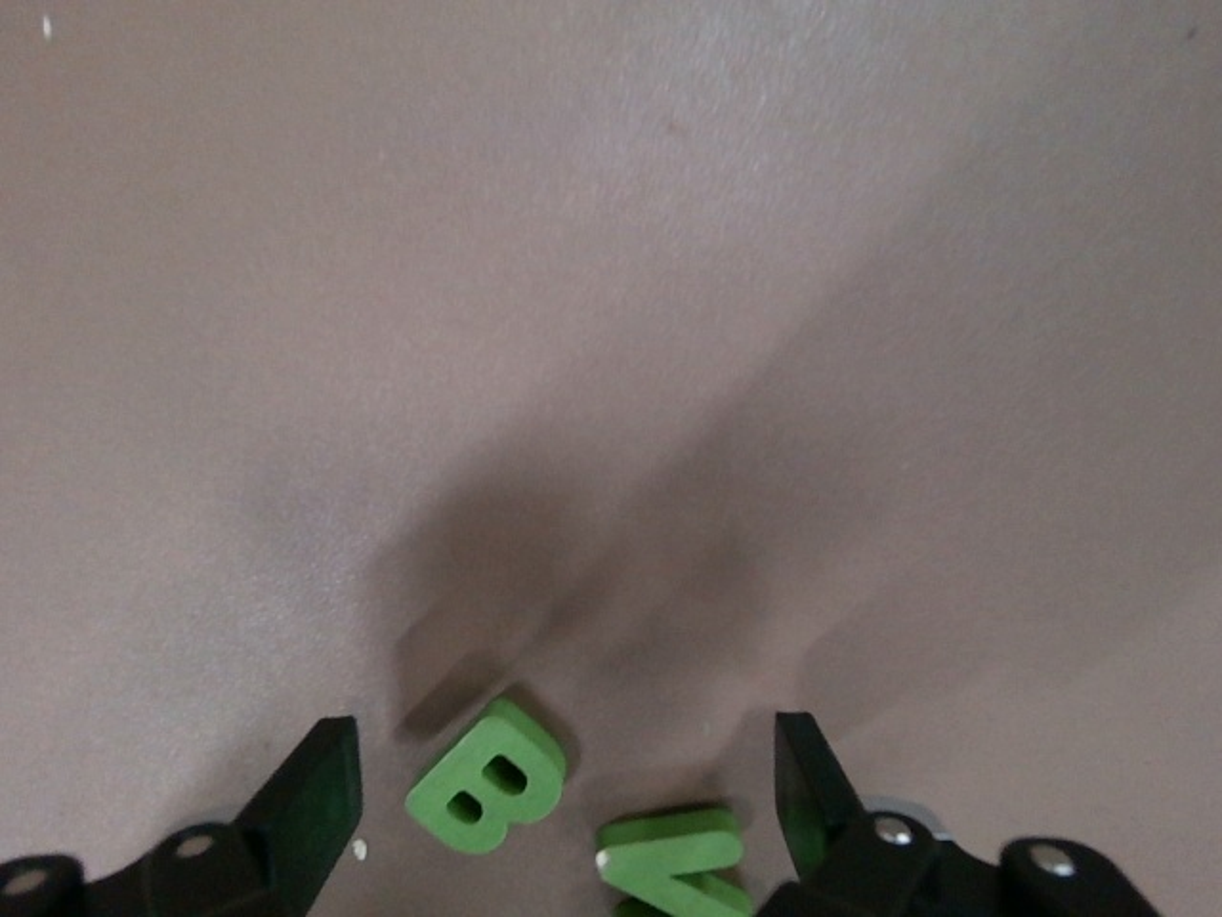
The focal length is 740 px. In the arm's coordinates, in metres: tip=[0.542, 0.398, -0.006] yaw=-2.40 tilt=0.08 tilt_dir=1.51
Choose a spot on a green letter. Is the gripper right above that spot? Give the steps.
Green letter: pixel (499, 778)
Going straight down, the gripper lands at: (566, 730)
Error right in the picture ≈ -0.014 m
Error up in the picture ≈ -0.008 m
Picture right, in the arm's axes = (cos(yaw), sin(yaw)) = (cos(-2.40), sin(-2.40)) = (-0.737, -0.675)
Picture up, in the arm's axes = (-sin(yaw), cos(yaw)) = (0.675, -0.737)
Move = error right * picture right + error up * picture up = -0.014 * (-0.737, -0.675) + (-0.008) * (0.675, -0.737) = (0.005, 0.015) m
New position = tip + move = (0.542, 0.398) + (0.005, 0.015) = (0.547, 0.413) m
Length of the move = sqrt(0.005^2 + 0.015^2) = 0.016 m
Lined up (within 0.02 m)? 0.016 < 0.02, so yes
